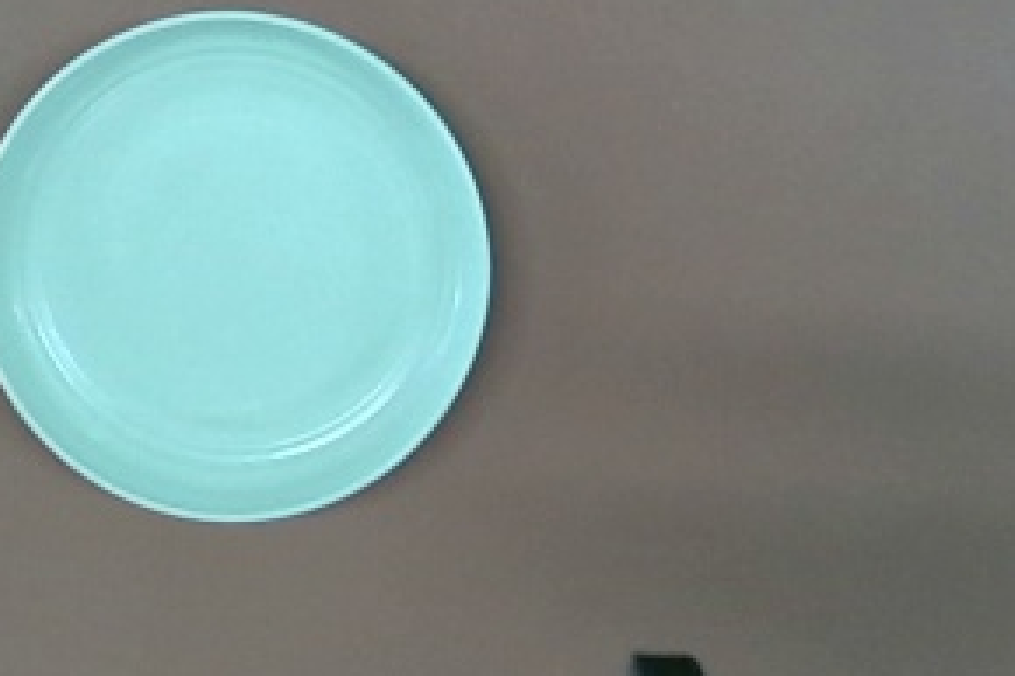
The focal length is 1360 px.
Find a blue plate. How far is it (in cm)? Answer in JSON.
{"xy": [232, 257], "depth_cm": 53.7}
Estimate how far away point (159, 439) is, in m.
0.55
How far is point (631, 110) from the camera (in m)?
0.53
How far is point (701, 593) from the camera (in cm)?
55.3
